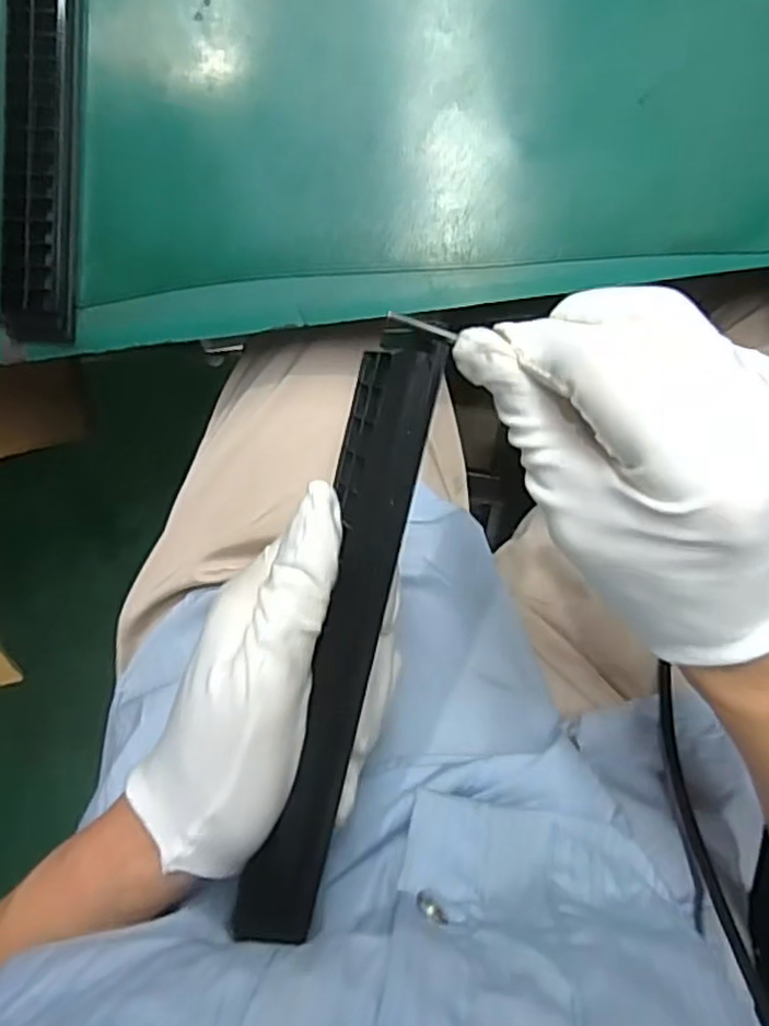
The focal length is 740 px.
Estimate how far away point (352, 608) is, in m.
0.226
